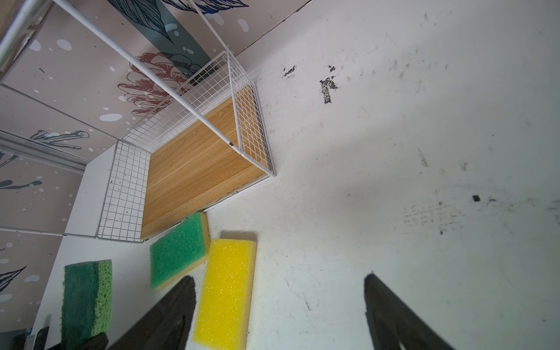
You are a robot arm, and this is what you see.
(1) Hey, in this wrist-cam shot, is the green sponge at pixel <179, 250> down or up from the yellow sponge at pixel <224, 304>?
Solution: Up.
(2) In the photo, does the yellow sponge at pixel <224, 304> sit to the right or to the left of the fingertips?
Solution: Left.
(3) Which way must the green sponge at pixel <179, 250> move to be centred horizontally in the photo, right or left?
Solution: Right.
